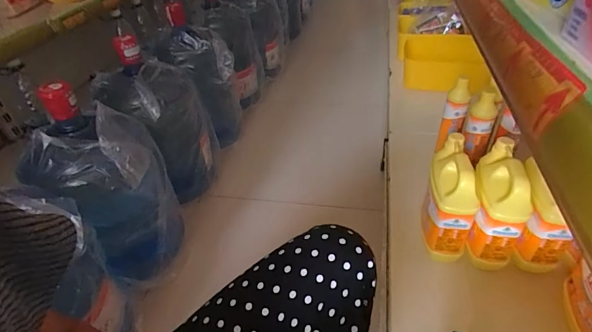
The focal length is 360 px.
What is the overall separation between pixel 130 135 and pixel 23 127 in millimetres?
659

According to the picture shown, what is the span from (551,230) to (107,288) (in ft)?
2.660

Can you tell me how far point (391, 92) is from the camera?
4.310ft

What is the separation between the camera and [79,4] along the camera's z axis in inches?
42.51

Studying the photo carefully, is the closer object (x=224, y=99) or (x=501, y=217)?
(x=501, y=217)

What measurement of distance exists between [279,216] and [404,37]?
83.9cm

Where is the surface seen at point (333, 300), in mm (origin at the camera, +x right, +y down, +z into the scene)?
(41, 148, 396)

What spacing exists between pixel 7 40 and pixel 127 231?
2.361 ft

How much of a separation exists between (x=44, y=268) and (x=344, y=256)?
0.923ft

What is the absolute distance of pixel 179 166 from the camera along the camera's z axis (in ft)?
3.451

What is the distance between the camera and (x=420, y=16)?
4.868ft

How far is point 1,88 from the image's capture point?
43.80 inches

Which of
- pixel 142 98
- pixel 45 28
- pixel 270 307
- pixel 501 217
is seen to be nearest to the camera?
pixel 270 307

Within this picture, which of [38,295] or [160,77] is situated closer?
[38,295]

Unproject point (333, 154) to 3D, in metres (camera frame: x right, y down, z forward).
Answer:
(0.153, -0.049, 1.465)

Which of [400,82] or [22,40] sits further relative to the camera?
[400,82]

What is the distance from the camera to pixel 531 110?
0.675 feet

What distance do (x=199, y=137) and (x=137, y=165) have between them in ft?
1.161

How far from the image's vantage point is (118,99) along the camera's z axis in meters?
0.944

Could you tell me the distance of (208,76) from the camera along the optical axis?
3.782 feet

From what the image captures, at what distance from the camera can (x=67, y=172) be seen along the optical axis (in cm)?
71.1

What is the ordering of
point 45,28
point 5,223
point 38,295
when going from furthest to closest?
point 45,28 > point 38,295 > point 5,223

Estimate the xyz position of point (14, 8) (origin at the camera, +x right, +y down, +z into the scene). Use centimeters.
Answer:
(-77.7, -43.5, 99.5)
